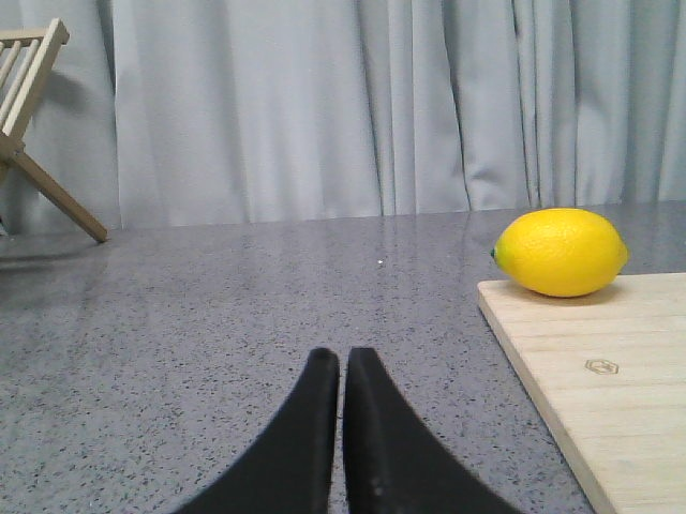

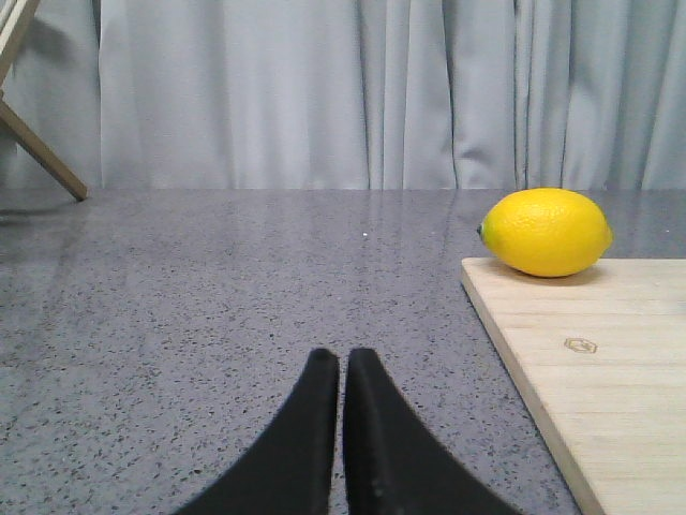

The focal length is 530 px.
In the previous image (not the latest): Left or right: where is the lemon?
Right.

